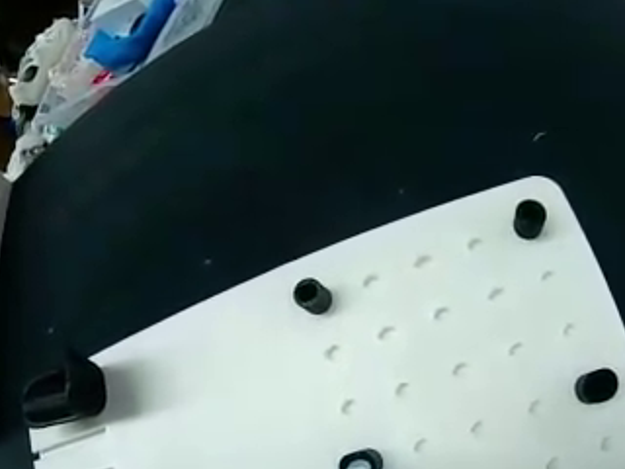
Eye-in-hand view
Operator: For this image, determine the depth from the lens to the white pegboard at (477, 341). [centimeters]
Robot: 12.4cm.
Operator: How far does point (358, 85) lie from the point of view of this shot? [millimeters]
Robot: 202mm.
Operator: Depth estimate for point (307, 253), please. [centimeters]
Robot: 16.9cm.
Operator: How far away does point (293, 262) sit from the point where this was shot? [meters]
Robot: 0.160m.
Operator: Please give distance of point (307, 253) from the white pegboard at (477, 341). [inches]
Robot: 3.0in.
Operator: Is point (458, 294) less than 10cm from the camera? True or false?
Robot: False.
